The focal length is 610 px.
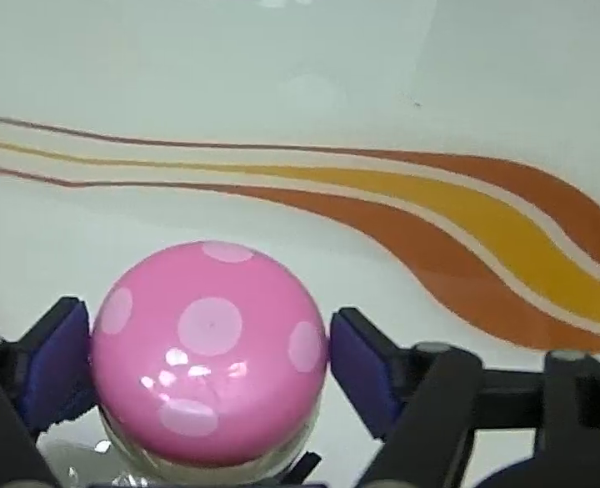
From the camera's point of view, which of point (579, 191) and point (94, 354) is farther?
point (579, 191)

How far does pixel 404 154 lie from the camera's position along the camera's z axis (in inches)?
14.64

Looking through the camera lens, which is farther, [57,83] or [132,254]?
[57,83]

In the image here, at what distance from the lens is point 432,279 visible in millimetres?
325

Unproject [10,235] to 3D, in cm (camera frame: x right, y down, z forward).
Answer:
(-15.3, -0.2, 30.3)

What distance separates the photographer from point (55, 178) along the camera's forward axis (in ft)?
1.074

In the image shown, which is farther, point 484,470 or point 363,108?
point 363,108

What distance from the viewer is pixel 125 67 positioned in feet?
1.263

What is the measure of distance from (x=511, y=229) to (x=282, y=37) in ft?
0.678

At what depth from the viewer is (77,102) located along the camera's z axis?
1.190 ft

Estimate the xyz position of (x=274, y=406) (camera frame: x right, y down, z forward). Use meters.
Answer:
(-0.005, 0.036, 0.133)

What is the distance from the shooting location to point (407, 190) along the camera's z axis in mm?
356

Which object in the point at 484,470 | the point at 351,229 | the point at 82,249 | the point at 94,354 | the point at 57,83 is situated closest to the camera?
the point at 94,354

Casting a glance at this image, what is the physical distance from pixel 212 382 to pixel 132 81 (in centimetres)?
29.7

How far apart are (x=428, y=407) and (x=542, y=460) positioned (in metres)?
0.021

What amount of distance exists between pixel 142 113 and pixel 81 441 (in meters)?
0.203

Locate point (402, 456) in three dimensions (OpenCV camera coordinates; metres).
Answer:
(0.013, 0.026, 0.071)

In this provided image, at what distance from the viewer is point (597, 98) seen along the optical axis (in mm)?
430

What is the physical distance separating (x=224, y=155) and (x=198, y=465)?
242 millimetres

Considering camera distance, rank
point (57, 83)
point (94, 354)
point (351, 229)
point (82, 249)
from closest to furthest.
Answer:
point (94, 354), point (82, 249), point (351, 229), point (57, 83)

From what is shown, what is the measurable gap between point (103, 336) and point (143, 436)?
0.98 inches

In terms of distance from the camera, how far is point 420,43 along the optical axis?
436mm

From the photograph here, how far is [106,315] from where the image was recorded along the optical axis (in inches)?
5.52
